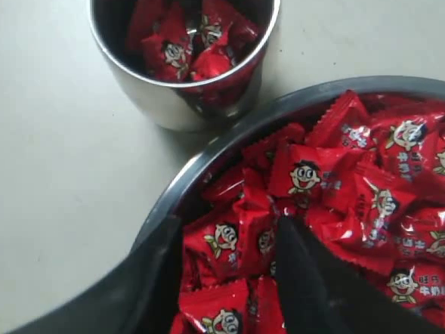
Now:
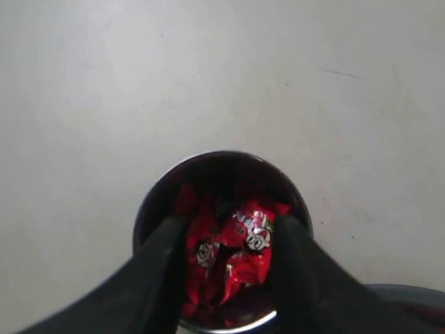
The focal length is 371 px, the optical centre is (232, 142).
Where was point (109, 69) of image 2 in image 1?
out of view
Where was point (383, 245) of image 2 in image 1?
[364, 69]
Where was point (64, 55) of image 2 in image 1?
out of view
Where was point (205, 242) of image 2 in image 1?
[173, 44]
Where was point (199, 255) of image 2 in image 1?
[166, 52]
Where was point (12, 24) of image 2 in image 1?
out of view
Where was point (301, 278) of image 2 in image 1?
on the gripper
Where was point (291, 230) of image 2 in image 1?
on the gripper
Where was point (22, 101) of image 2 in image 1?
out of view
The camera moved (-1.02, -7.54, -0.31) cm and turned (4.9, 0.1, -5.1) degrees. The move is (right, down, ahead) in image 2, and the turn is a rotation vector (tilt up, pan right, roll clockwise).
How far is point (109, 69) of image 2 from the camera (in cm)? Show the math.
Same point in image 1: out of view, so can't triangulate
Depth by eye ≈ 24.4 cm
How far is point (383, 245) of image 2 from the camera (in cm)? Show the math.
Same point in image 1: (364, 69)
Lens distortion: small
With the camera's turn undone = (364, 69) rotated by (-4.9, -0.1, 5.1) degrees = (366, 113)
Disparity in y = 113 - 245 = -132 px
Pixels from centre = 113 - 142 = -29 px
Depth = (focal length × move down - pixels from centre × move ahead) / disparity = (371 × (-7.54) - (-29) × (-0.31)) / (-132) = (-2797.34 - 8.99) / (-132) = -2806.33 / (-132) = 21.3 cm
